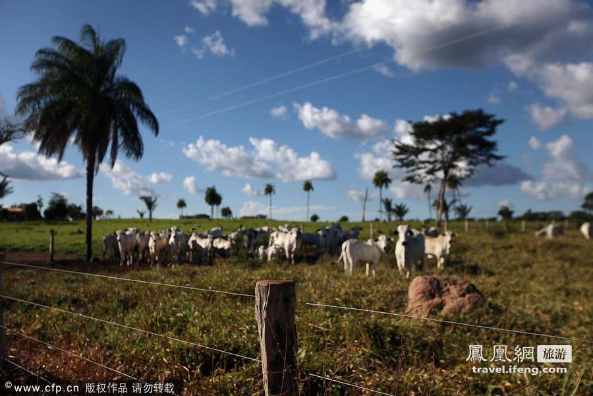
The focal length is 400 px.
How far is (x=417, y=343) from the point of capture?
5266 millimetres

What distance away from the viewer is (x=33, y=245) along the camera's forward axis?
22.4 m

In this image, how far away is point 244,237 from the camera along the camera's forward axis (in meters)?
19.8

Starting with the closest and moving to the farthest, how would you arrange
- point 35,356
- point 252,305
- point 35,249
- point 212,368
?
1. point 212,368
2. point 35,356
3. point 252,305
4. point 35,249

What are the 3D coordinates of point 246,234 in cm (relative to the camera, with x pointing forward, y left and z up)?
(2011, 248, -182)

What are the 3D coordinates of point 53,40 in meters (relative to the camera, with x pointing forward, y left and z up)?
(18.38, 11.06, 7.16)

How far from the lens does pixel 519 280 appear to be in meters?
11.4

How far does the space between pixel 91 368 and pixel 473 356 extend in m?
4.23

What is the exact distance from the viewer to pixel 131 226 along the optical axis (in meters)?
28.8

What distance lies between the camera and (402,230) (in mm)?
12930

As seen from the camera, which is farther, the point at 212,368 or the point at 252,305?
the point at 252,305

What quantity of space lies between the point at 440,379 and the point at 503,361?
106cm

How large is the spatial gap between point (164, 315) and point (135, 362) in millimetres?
1202

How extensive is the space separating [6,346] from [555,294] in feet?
37.9

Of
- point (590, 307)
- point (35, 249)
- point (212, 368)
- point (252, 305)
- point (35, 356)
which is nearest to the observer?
point (212, 368)

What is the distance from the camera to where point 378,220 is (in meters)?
52.1

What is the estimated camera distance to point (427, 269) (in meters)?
14.0

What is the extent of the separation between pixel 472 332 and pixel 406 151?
27.8 meters

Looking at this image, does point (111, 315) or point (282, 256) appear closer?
point (111, 315)

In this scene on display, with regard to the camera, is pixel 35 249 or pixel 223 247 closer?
pixel 223 247

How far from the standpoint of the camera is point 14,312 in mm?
7727

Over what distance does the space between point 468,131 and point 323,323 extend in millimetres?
28422

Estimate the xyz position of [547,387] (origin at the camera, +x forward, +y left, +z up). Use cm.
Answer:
(429, -267, -201)
